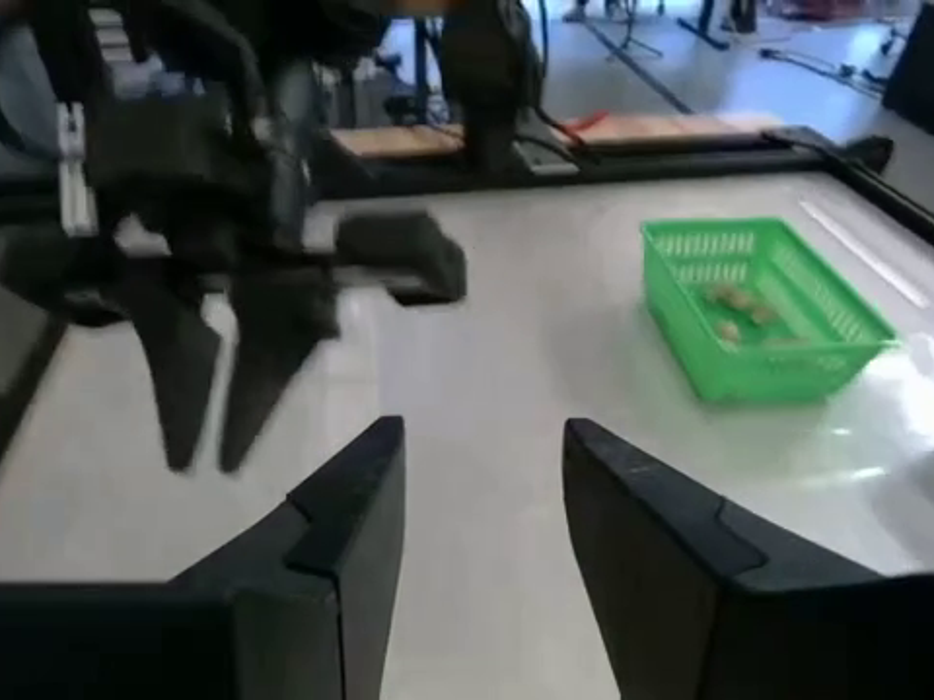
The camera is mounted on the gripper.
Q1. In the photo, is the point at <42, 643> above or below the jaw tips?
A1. below

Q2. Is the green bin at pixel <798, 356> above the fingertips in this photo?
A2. yes

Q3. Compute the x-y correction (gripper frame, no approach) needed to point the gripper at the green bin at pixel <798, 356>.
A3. right by 0.199 m and down by 0.078 m

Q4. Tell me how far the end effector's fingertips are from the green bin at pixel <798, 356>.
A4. roughly 0.327 m

